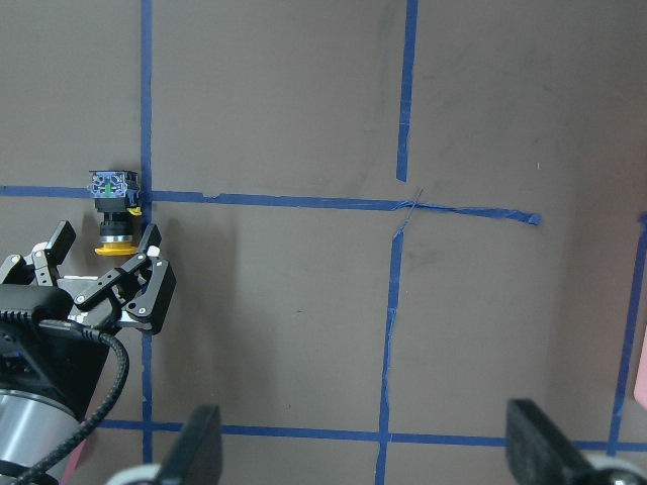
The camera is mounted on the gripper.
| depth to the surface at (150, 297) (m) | 0.35 |
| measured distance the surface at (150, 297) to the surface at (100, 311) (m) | 0.04 |
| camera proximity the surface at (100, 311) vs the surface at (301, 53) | surface at (100, 311) |
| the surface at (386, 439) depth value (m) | 0.48 |
